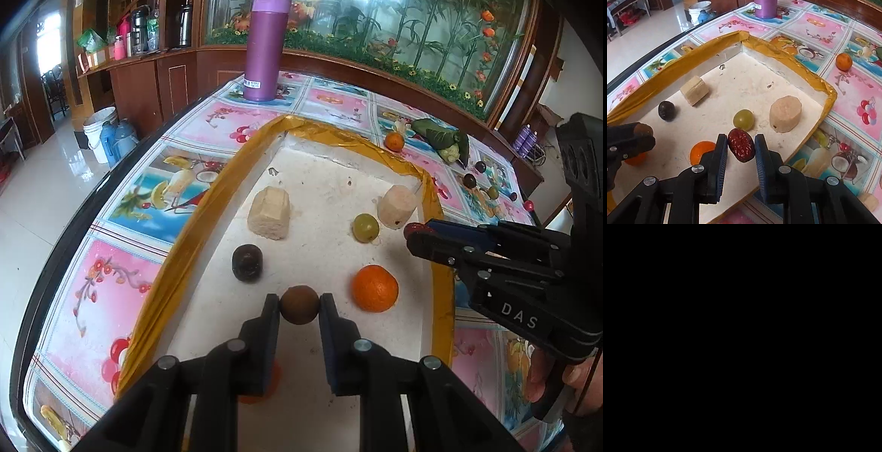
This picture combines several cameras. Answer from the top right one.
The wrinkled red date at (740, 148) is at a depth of 0.119 metres.
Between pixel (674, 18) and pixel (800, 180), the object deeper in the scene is pixel (674, 18).
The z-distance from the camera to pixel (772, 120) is 0.178 metres.
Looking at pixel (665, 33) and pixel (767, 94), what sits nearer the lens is pixel (767, 94).
